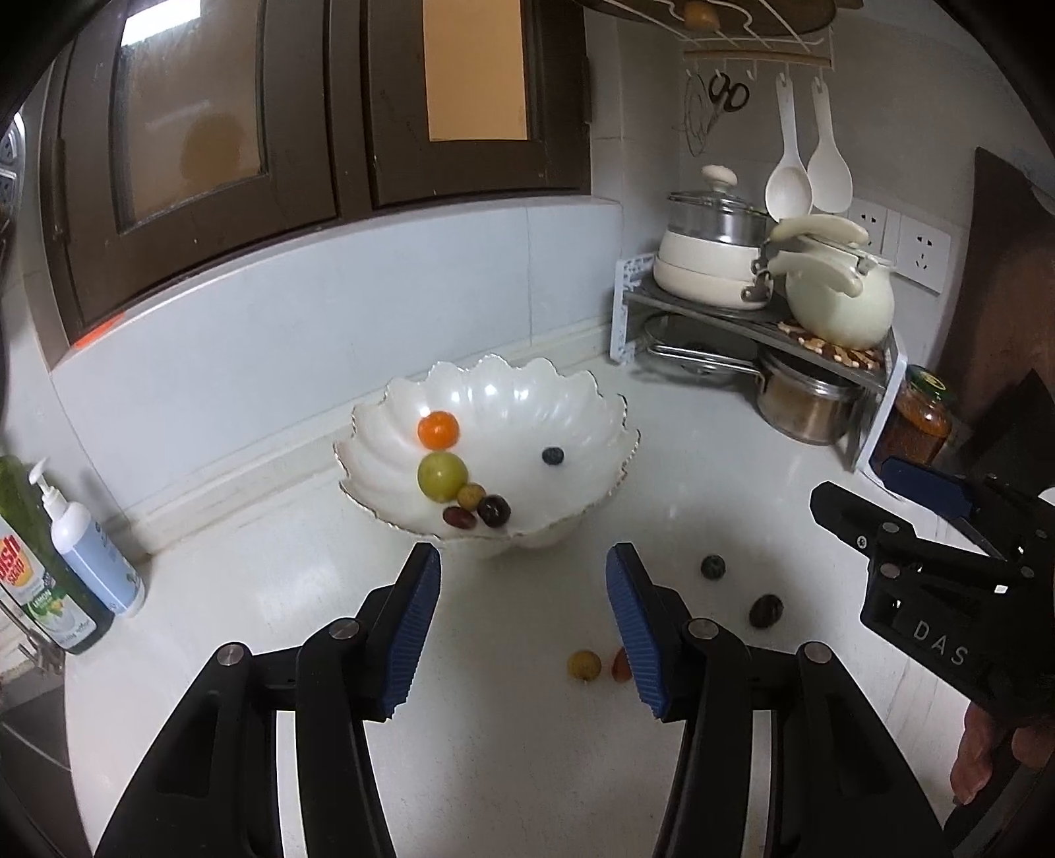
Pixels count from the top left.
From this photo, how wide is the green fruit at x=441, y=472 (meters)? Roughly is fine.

The real-world width of the green fruit at x=441, y=472 is close to 0.04 m.

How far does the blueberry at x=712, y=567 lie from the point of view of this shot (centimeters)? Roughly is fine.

The blueberry at x=712, y=567 is at a depth of 30 cm.

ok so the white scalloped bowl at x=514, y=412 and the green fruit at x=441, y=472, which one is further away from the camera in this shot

Of the two, the white scalloped bowl at x=514, y=412 and the green fruit at x=441, y=472, the farther is the white scalloped bowl.

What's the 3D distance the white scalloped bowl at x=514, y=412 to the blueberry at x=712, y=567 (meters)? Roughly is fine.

The white scalloped bowl at x=514, y=412 and the blueberry at x=712, y=567 sit about 0.28 m from each other.

